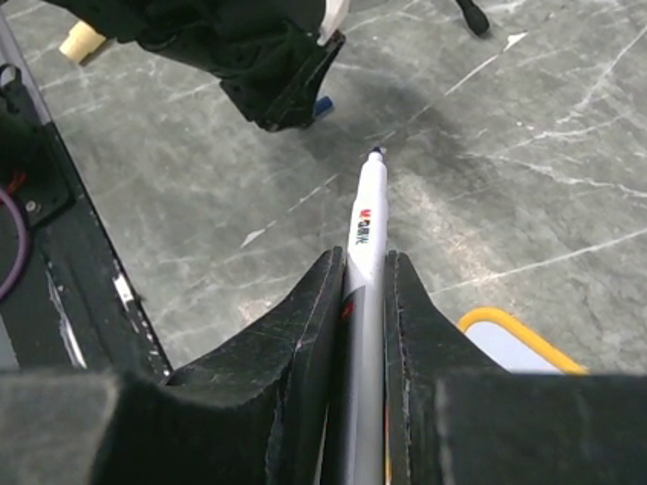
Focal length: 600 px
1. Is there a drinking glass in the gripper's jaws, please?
No, the jaws are not holding a drinking glass.
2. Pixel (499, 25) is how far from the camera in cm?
54.0 cm
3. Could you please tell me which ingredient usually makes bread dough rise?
Yeast
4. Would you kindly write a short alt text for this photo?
A black gripper holds a white marker above a grey, marble-patterned surface, with another dark mechanical gripper nearby.
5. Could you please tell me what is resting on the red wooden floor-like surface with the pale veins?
The surface is actually grey with pale, marble-like veins, and a yellowish object is lying on it near the upper left.
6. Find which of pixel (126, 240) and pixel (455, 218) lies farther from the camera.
pixel (126, 240)
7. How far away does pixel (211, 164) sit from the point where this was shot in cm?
59.0 cm
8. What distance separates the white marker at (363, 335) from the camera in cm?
11.7 cm
